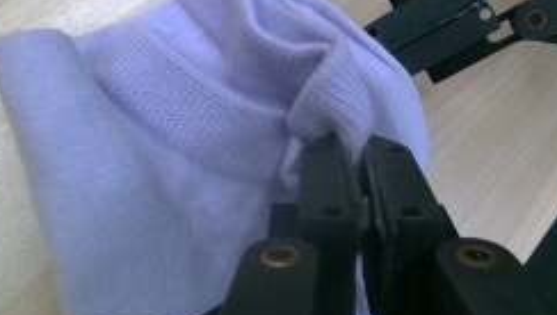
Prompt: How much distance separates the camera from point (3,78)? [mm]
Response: The z-distance from the camera to point (3,78) is 112 mm.

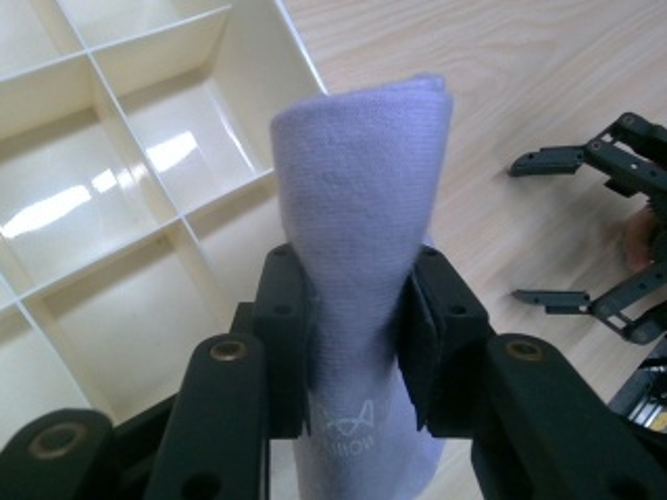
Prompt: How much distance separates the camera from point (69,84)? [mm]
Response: The z-distance from the camera to point (69,84) is 161 mm.

